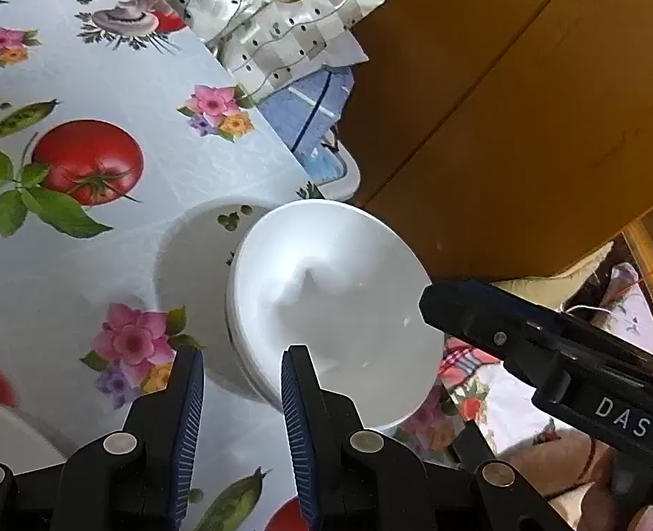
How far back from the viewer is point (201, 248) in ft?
0.77

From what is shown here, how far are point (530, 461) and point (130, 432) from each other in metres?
0.80

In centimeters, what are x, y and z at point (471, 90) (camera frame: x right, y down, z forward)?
(30.6, -34.3, 80.3)

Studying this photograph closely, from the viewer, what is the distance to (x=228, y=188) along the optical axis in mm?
264

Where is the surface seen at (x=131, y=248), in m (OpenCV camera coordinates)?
(-0.102, -0.009, 0.213)

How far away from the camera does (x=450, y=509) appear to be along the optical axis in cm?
7.1

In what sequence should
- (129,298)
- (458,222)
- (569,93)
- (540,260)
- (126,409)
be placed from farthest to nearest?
(458,222)
(540,260)
(569,93)
(129,298)
(126,409)

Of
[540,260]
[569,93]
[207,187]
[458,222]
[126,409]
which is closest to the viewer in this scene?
[126,409]

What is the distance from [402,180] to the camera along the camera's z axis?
1.00m

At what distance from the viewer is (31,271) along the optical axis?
0.584 ft

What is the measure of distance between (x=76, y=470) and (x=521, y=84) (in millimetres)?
877

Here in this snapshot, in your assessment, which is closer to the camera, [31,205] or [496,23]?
[31,205]

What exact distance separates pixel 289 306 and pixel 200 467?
91 millimetres

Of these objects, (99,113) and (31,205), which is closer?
(31,205)

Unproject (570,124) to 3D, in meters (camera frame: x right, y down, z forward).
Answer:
(0.469, -0.249, 0.698)

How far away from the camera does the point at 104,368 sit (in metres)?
0.18

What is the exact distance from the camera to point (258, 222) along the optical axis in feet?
0.61

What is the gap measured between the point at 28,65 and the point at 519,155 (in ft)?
2.69

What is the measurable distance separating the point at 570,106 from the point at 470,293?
2.356 ft

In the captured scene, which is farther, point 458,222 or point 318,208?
point 458,222

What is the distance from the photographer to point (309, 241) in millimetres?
214

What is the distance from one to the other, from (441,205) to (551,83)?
37.3 cm

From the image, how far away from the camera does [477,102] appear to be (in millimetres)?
807
